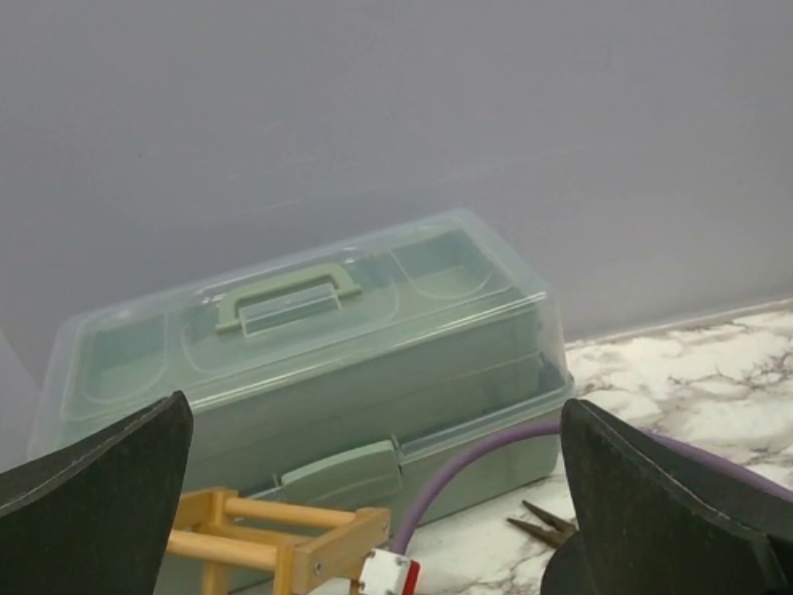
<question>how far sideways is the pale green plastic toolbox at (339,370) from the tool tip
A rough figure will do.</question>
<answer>0.04 meters to the left</answer>
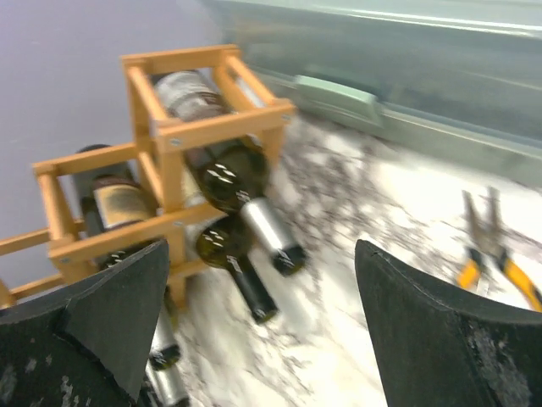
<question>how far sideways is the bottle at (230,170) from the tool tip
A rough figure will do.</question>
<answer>0.03 meters to the left</answer>
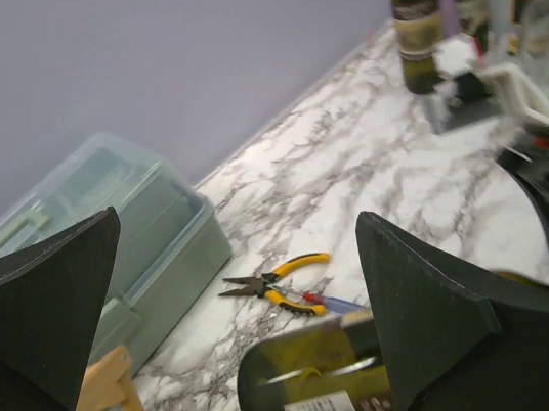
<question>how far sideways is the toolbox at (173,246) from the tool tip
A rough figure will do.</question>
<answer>0.10 meters to the left</answer>
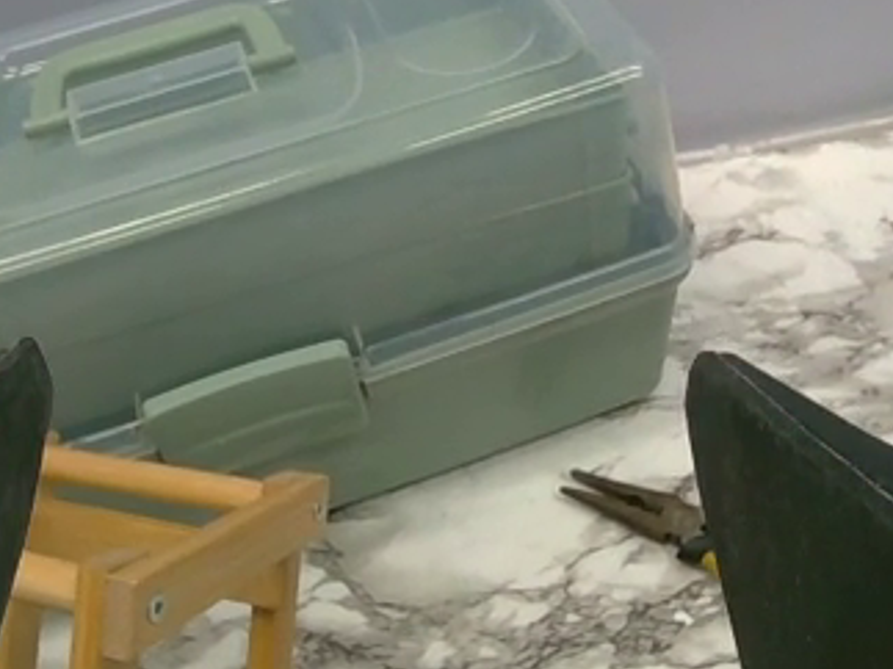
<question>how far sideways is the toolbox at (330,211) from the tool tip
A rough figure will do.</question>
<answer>0.03 meters to the left</answer>
